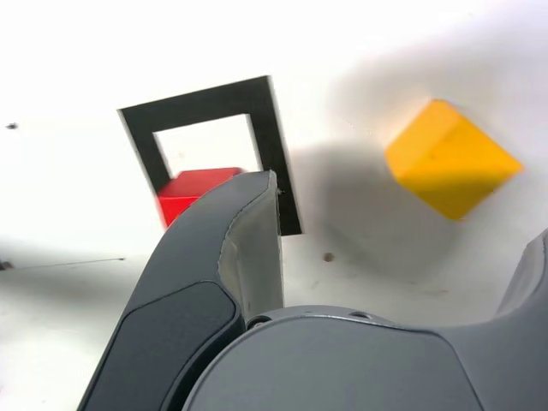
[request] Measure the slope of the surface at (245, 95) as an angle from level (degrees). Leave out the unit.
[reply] 1
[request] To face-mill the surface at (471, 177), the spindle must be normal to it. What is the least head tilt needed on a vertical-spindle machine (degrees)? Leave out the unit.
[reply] 1
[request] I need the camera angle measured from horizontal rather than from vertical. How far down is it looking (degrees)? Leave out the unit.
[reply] 60
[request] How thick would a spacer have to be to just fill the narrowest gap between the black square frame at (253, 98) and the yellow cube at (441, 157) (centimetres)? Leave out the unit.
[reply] 5.8
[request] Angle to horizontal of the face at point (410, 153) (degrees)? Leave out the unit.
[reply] 90
